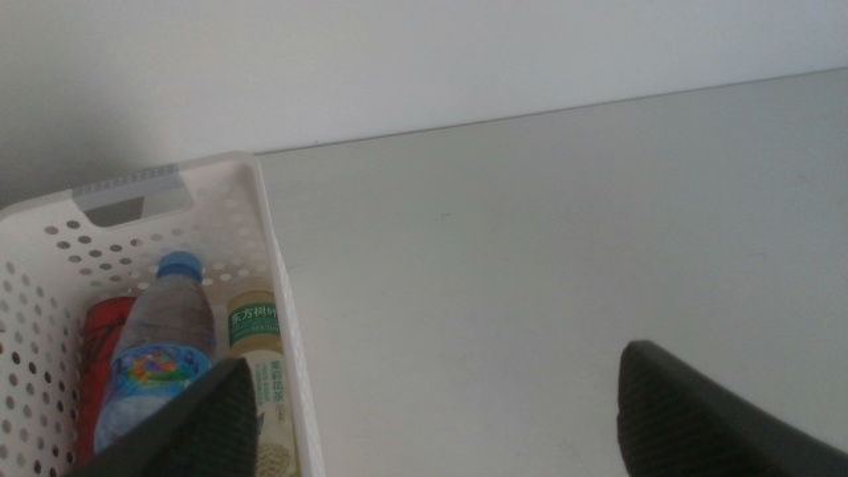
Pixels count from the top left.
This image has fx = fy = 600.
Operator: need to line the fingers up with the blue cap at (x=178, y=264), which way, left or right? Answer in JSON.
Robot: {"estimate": "left"}
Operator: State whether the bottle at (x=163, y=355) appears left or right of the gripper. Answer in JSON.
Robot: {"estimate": "left"}
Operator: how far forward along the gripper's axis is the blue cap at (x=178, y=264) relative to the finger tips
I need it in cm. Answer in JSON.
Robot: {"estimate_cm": 31.4}
